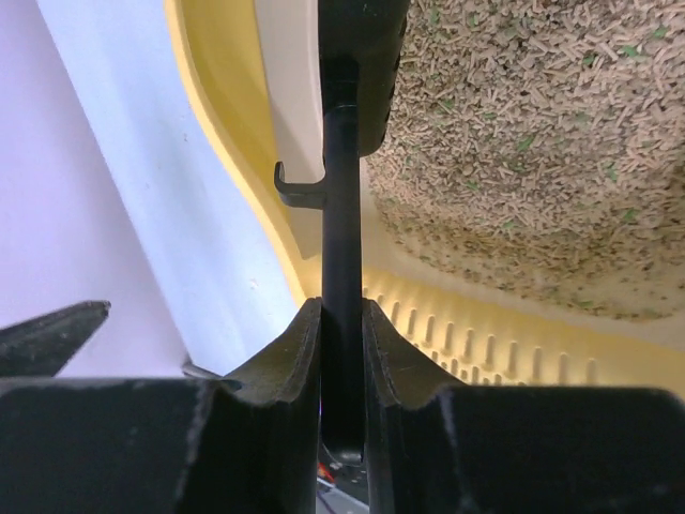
Input: Let me know whether the surface at (x=193, y=175) is farther from the camera than 100cm. Reply YES or NO.
Output: NO
Input: What's the distance from my viewpoint to the handle at (x=340, y=214)? Answer in centimetres.
Output: 13.4cm
Input: Farther one, the surface at (x=661, y=33) or the surface at (x=386, y=220)?
Output: The surface at (x=386, y=220)
Input: Length of the straight line joining the handle at (x=340, y=214) and the surface at (x=661, y=33)? Answer in centimetres.
Output: 15.4cm
Input: How far does the surface at (x=222, y=222) lie from the point of view of this shot? Answer in centimetres.
Output: 49.2cm
